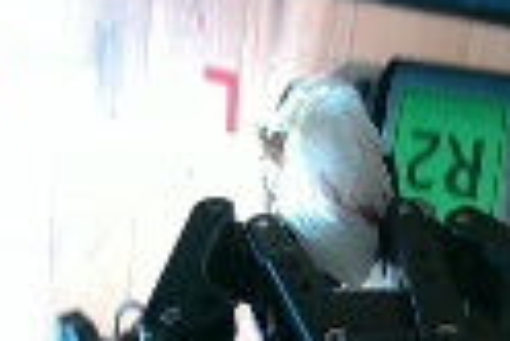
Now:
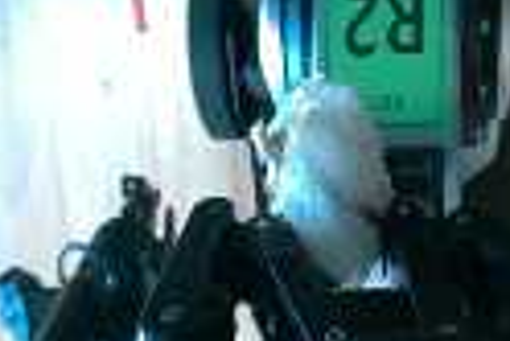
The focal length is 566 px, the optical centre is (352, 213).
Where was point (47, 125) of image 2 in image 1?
[132, 195]
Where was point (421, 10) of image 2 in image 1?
[479, 160]
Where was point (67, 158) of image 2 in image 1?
[144, 229]
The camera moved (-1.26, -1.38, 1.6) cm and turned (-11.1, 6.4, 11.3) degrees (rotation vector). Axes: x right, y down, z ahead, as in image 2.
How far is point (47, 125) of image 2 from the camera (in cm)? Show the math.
Match in image 1: (132, 195)
Lens distortion: too large to triangulate
Depth by eye ≈ 88.5 cm
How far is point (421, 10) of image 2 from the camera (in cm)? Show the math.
Match in image 1: (479, 160)
Lens distortion: too large to triangulate
Depth by eye ≈ 33.1 cm
